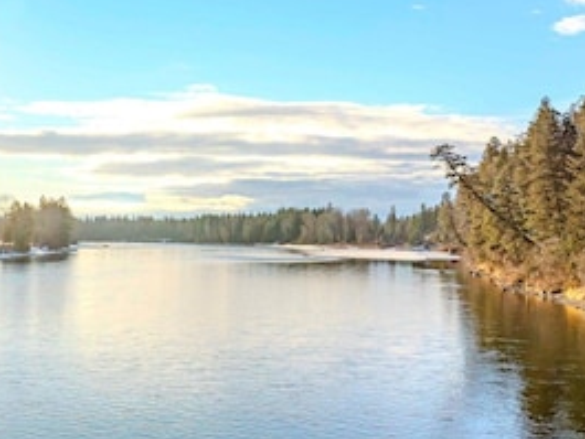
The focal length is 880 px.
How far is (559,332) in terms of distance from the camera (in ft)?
193

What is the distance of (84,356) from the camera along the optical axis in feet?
152

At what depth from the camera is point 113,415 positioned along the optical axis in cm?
3190

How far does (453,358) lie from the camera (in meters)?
47.5

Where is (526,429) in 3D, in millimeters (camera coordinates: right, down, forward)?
(8205, 7358, 31176)

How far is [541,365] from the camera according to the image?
4485 centimetres

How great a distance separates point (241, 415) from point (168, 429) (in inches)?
130

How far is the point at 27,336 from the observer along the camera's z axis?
175ft

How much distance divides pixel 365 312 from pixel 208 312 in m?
12.9

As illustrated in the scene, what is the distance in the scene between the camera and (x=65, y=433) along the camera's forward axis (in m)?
29.0

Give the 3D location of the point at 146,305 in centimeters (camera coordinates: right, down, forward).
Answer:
(-1257, 743, 7632)

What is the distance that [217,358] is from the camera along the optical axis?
151ft

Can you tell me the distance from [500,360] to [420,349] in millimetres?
5761

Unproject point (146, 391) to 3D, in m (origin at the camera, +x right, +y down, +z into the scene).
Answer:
(-6.04, 7.13, 36.71)

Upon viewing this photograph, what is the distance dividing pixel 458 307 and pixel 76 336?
3523 cm

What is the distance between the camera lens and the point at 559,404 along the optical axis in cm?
3525

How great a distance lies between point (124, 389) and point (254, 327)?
24.2m
